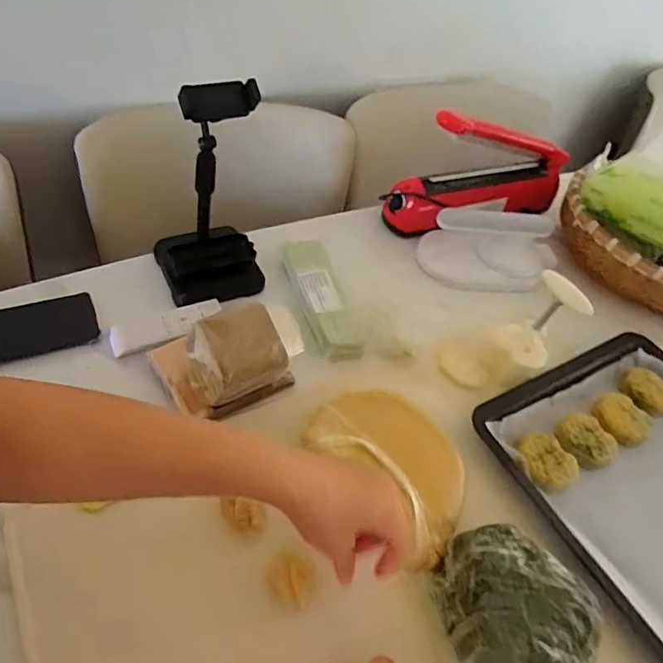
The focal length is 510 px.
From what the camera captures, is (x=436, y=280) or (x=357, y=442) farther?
(x=436, y=280)

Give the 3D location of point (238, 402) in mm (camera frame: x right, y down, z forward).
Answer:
(-102, 74, 548)

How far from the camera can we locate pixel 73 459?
34.3cm

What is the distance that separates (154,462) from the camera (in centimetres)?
36.0

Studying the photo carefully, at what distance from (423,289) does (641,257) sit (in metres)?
0.280

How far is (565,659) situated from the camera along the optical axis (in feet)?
1.389

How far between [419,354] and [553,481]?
18.7cm

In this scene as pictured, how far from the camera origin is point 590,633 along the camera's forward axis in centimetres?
43.8

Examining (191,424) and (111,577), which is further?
(111,577)

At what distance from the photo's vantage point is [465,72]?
0.958 meters

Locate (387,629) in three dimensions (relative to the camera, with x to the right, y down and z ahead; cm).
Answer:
(4.2, 23.9, 44.2)

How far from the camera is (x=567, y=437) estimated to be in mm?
618

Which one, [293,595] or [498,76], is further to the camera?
[498,76]

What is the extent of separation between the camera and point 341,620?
43.4 centimetres

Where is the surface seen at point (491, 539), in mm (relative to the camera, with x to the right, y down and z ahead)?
(136, 180, 486)

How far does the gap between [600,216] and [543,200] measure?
133 mm

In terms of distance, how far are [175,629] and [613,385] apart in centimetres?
56.8

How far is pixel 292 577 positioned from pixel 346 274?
1.558 ft

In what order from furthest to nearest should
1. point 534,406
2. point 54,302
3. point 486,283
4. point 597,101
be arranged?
1. point 597,101
2. point 486,283
3. point 534,406
4. point 54,302

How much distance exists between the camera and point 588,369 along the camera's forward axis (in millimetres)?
691

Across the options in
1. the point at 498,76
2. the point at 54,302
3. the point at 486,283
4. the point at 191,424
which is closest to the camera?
the point at 191,424

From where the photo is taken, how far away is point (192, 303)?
612 millimetres

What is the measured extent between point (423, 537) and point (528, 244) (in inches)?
17.75
